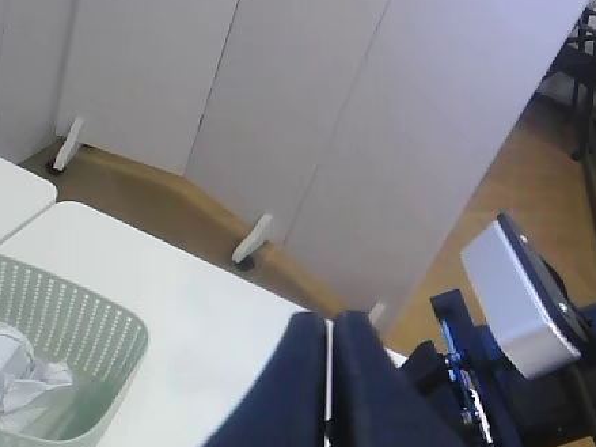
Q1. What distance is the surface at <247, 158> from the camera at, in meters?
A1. It's 2.05 meters away.

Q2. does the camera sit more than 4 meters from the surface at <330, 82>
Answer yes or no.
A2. no

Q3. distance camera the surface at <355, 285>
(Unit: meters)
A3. Its depth is about 2.03 meters.

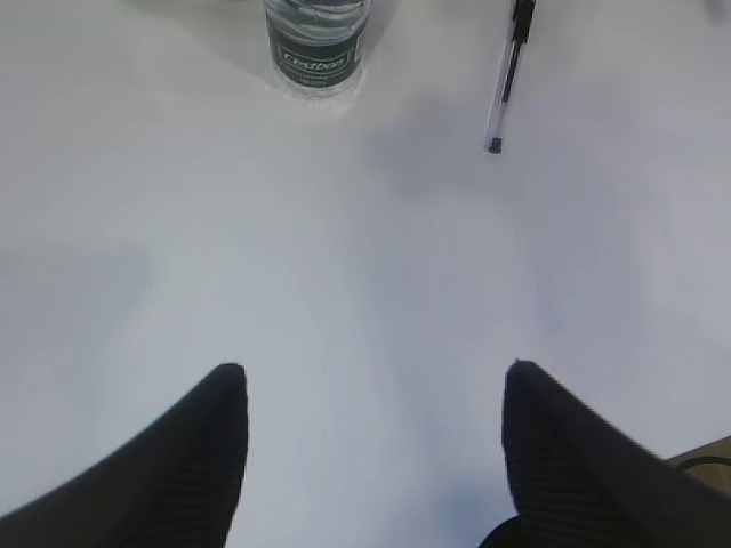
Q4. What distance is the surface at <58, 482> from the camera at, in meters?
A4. It's 0.33 meters away.

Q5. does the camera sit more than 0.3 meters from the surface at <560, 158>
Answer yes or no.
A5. yes

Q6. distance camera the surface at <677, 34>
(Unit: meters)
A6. Its depth is about 0.41 meters.

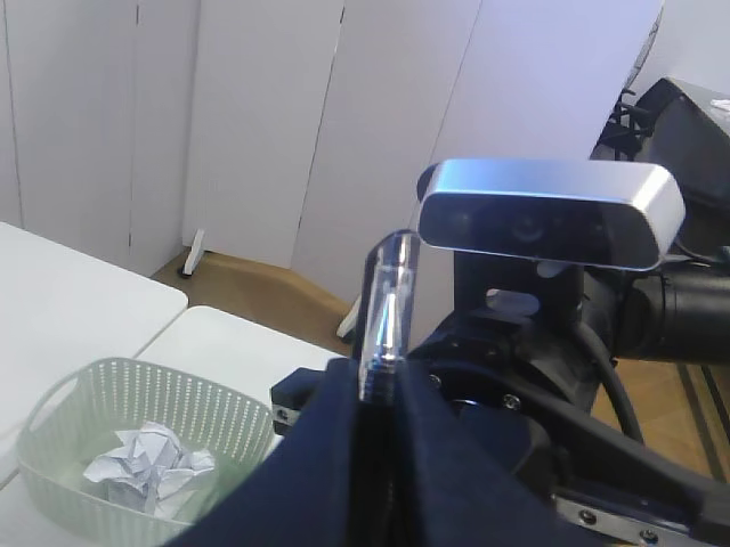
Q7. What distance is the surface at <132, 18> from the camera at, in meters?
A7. It's 1.46 meters away.

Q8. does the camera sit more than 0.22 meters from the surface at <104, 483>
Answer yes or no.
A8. yes

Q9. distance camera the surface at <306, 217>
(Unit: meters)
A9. Its depth is about 2.05 meters.

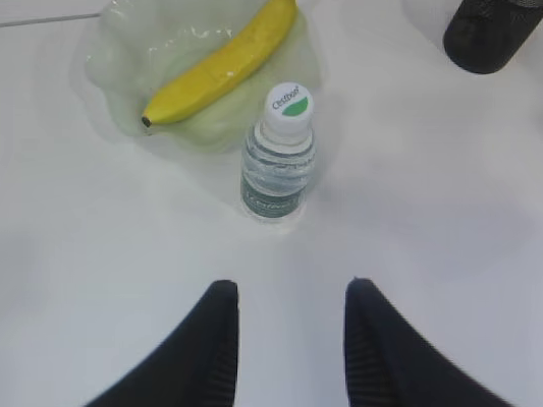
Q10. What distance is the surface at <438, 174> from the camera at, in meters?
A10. It's 0.50 meters away.

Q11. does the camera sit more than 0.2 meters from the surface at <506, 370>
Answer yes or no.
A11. yes

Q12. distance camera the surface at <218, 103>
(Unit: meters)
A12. Its depth is about 0.51 meters.

